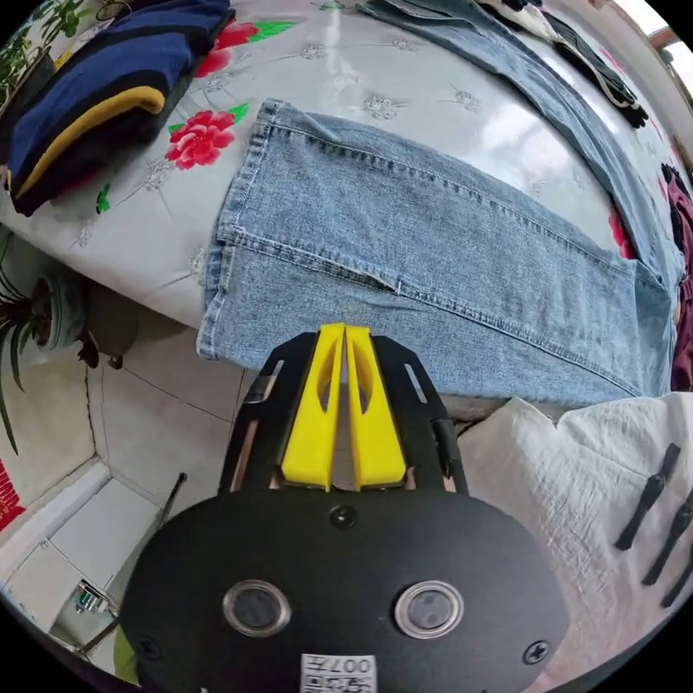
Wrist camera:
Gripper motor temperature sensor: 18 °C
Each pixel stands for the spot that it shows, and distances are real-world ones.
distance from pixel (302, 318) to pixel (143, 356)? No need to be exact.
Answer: It's about 109 centimetres.
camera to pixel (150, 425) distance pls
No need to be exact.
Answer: About 90 centimetres from the camera.
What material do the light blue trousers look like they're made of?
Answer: Denim
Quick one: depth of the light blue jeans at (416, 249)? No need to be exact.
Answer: Its depth is about 20 centimetres.
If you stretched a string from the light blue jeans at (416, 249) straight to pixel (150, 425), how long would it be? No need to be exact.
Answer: Somewhere around 128 centimetres.
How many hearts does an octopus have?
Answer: An octopus has three hearts.
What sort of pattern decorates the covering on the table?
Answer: Red flowers with green leaves
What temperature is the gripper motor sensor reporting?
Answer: The gripper motor sensor is reporting 18 °C.
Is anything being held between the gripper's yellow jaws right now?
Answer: No, nothing
